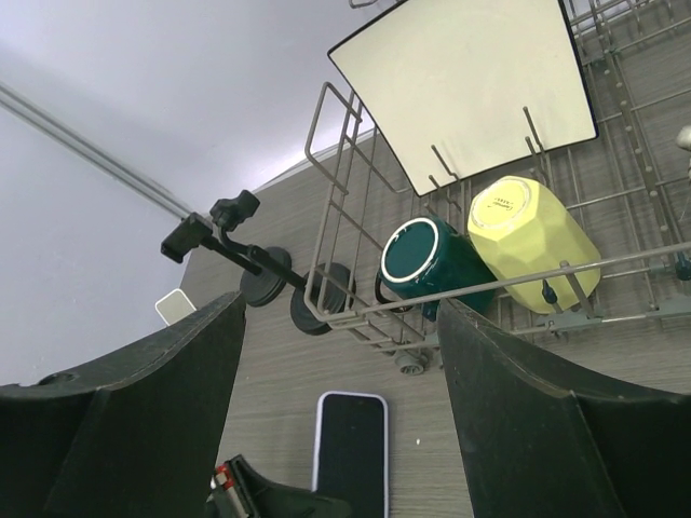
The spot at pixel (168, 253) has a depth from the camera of 23 in.
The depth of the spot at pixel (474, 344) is 4 in.
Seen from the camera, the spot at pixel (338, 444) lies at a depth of 17 in.
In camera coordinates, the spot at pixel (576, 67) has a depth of 16 in.
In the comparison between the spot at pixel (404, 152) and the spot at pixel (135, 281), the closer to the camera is the spot at pixel (404, 152).
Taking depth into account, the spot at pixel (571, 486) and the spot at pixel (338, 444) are 16 in apart.
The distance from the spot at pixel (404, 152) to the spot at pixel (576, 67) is 8 in.
